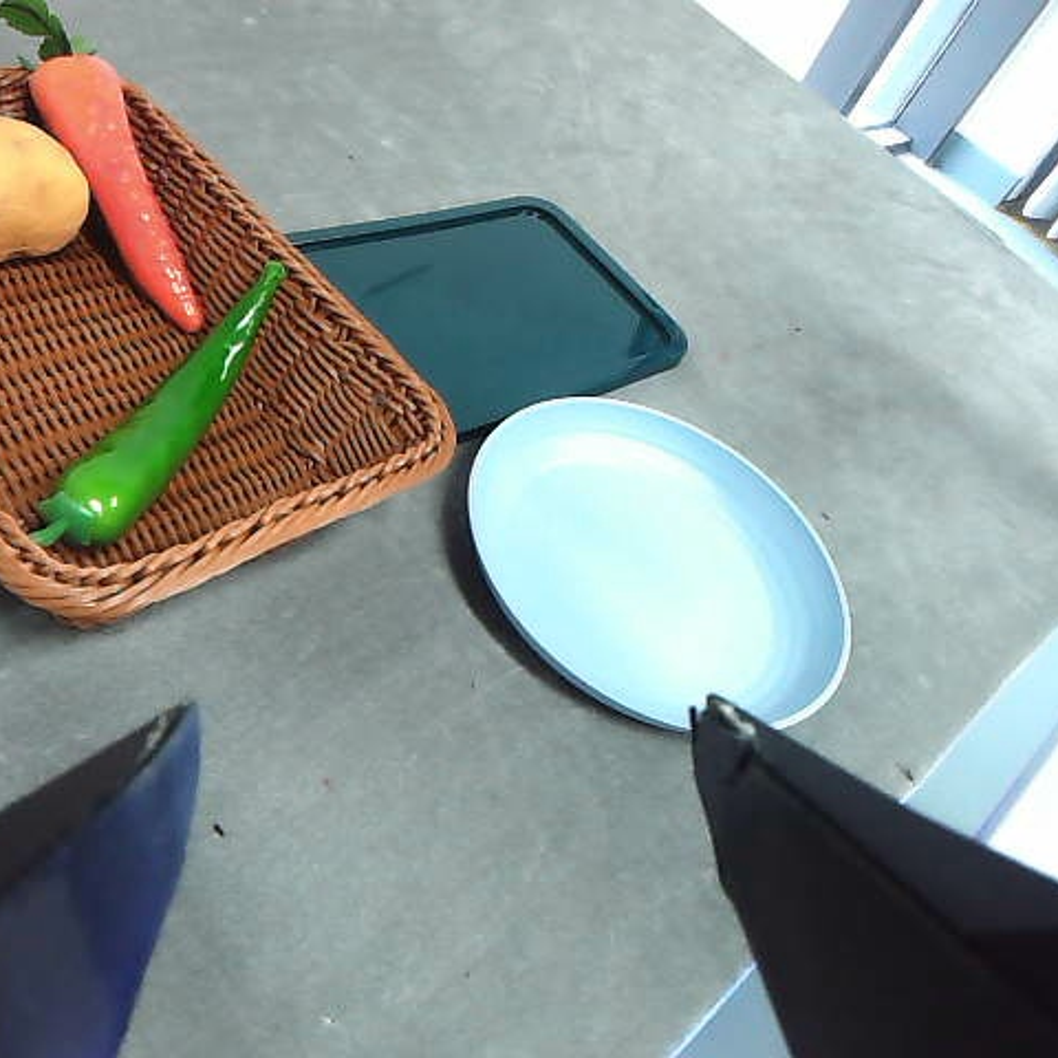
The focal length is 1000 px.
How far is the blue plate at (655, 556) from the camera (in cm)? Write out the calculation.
True size ≈ 19.7 cm
Edge pixels: (499, 425), (812, 710)
Apparent size = √((812 - 499)² + (710 - 425)²) = 423 px
Depth = focal length · true size / apparent size = 1000 · 19.7 / 423 = 46.6 cm
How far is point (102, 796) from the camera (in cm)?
10.1
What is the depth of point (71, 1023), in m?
0.10
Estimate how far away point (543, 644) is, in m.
0.43
